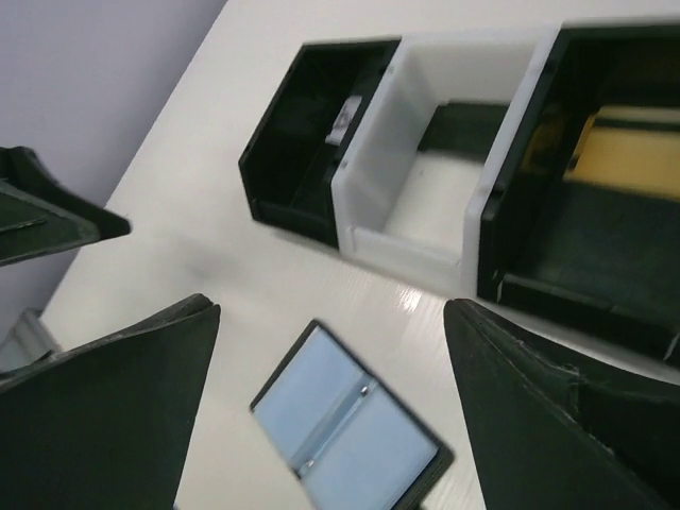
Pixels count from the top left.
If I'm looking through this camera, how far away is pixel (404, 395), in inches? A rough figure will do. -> 12 inches
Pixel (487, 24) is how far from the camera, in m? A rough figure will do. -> 0.40 meters
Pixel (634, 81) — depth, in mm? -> 271 millimeters
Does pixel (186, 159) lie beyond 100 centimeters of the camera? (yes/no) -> no
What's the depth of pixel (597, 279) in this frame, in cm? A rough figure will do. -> 27 centimeters
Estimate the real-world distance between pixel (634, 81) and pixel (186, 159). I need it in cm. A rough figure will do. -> 53 centimeters
